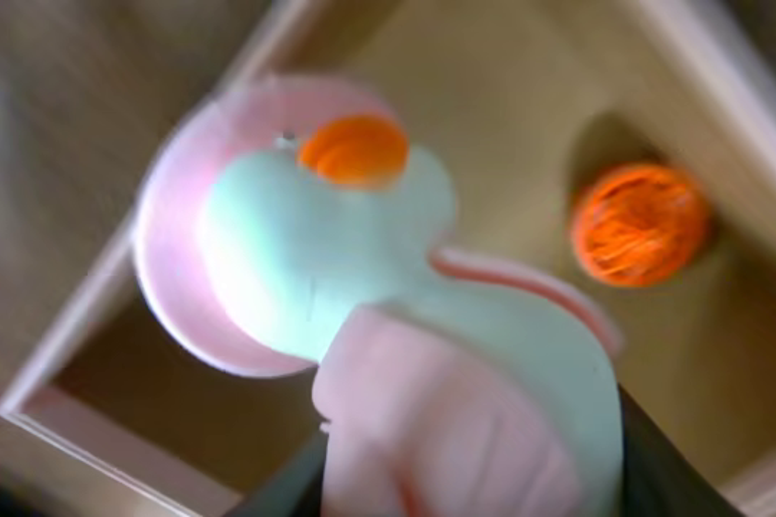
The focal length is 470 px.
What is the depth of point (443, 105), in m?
0.190
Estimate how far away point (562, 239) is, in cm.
21.2
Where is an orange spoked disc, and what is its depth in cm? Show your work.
Location: (638, 230)
Edges: (584, 269), (691, 184)
Apparent size = sqrt((691 - 584)^2 + (269 - 184)^2) = 137 px
Physical size ≈ 5.3 cm
Distance = focal length * physical size / apparent size = 470 * 5.3 / 137 = 18.2 cm
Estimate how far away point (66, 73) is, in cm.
18.4
